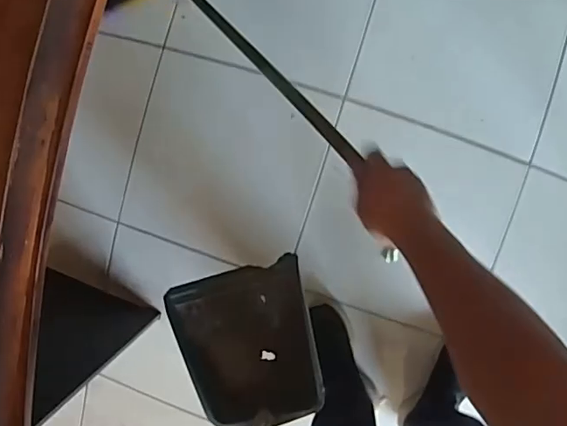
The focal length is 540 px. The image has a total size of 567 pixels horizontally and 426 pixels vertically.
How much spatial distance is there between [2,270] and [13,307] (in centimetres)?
4.8

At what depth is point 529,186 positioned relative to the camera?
1035mm

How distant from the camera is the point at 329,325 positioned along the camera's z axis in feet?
3.646

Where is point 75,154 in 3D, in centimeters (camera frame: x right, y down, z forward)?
(-48.8, -14.0, 119.8)

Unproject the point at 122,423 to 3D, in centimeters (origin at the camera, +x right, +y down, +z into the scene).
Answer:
(-42.7, 56.1, 131.1)

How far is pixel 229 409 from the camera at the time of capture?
90.0cm

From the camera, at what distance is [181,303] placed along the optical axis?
3.162 feet

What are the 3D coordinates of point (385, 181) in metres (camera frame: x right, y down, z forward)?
(0.111, -0.034, 0.573)

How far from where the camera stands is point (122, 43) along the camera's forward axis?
112.7 centimetres

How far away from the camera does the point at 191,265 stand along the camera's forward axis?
1.206m

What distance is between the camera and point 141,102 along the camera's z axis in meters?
1.141

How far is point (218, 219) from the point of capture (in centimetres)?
115.8

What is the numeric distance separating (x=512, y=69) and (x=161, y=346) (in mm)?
993

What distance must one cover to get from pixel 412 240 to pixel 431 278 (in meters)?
0.051

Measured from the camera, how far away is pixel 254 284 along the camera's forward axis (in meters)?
0.930
